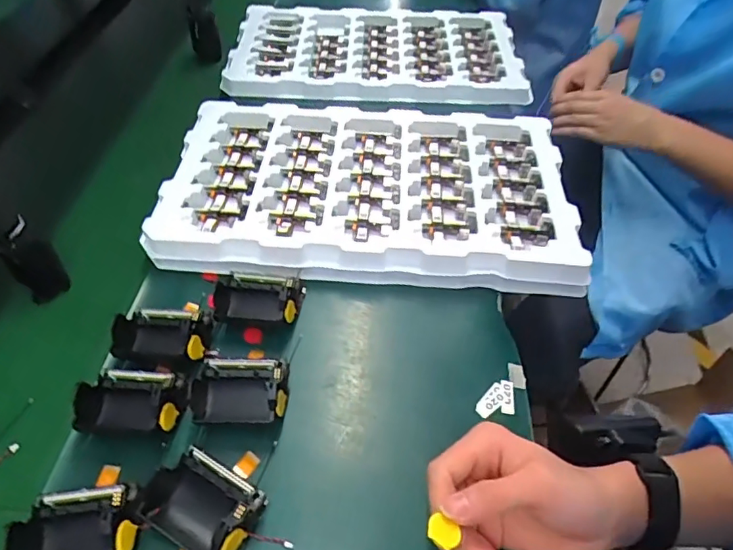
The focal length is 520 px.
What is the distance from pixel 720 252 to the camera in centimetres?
72.4

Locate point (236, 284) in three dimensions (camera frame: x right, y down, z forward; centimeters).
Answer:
(-12.2, 0.8, 47.9)

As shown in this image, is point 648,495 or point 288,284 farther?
point 288,284

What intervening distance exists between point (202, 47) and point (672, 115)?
2.351 feet

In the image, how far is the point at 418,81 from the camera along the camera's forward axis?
70.3 cm

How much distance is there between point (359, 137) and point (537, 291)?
27.5 centimetres

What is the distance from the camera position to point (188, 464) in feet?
1.210

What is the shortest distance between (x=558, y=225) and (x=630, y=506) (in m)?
0.262

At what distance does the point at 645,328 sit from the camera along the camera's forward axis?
30.26 inches

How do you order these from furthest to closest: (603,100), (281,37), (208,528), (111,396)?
(281,37)
(603,100)
(111,396)
(208,528)

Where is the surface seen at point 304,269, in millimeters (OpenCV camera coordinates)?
(-60, -5, 492)

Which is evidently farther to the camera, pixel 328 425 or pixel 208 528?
pixel 328 425

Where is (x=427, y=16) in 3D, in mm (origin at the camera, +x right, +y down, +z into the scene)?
(93, -396, 787)

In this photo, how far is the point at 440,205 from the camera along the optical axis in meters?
0.538

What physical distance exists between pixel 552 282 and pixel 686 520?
0.207m

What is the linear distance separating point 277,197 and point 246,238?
0.076 metres

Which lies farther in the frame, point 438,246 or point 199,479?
point 438,246

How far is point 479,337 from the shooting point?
1.556 ft

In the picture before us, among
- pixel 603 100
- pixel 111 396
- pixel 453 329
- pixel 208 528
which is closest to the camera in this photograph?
pixel 208 528

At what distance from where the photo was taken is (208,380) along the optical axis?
419mm

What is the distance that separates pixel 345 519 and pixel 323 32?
73.2 centimetres

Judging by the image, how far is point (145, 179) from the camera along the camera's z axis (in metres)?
0.560

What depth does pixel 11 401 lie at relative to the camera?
424mm
